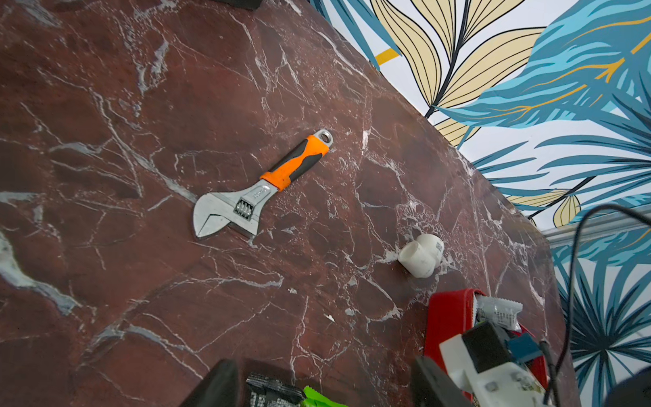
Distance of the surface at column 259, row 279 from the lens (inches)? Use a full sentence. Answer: The depth of the surface at column 259, row 279 is 9.6 inches.
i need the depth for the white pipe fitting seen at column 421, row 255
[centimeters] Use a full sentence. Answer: The white pipe fitting seen at column 421, row 255 is at a depth of 34.0 centimeters.
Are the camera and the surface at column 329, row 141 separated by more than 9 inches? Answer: Yes.
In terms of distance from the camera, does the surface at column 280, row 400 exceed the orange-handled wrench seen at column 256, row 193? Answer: No.
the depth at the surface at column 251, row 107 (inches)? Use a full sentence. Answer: The surface at column 251, row 107 is at a depth of 12.0 inches.
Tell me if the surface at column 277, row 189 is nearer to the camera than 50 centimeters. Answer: Yes.
